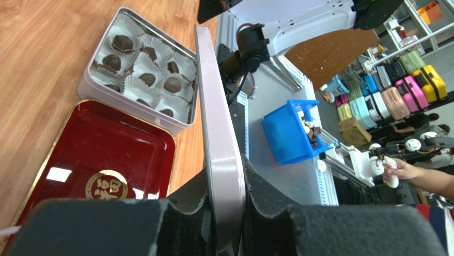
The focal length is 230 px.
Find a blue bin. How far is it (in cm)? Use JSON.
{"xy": [291, 146], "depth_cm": 60.0}
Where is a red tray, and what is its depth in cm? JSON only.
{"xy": [109, 161], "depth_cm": 33.9}
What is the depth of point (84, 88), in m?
0.324
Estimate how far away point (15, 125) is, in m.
0.281
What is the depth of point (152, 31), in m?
0.445
